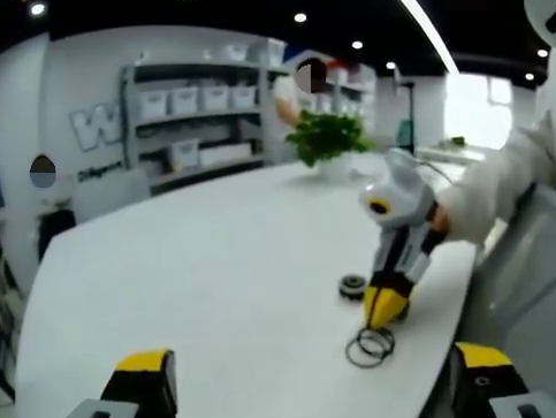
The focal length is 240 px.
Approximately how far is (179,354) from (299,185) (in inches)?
31.61

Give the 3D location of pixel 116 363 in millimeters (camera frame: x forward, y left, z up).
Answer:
(210, 209, -178)

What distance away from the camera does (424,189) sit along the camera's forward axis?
0.789ft

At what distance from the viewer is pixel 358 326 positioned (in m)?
0.254

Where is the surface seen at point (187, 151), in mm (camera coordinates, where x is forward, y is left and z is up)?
(2366, 940, 602)

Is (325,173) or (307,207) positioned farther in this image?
(325,173)

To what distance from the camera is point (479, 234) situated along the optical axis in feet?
0.809

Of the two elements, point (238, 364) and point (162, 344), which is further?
point (162, 344)

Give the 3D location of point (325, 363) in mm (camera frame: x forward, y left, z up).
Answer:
(211, -45, -156)

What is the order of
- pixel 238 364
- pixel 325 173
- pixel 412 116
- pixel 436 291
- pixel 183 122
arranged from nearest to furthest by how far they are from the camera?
pixel 238 364 < pixel 436 291 < pixel 325 173 < pixel 412 116 < pixel 183 122

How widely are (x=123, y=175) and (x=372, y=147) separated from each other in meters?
1.211

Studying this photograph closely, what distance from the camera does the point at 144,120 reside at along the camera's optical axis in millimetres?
1844

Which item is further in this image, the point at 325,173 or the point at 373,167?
the point at 373,167

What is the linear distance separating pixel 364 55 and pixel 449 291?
5.315m

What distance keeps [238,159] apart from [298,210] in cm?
220.0

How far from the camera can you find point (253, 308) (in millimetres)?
309

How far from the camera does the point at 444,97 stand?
379.2cm

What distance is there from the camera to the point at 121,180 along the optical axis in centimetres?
110.0

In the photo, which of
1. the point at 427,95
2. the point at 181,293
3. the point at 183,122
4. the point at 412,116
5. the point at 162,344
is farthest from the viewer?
the point at 427,95

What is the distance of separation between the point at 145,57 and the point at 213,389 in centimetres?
245.3

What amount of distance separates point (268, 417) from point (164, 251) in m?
0.429

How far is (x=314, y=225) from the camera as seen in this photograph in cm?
56.9

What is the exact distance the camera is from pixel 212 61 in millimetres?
2086
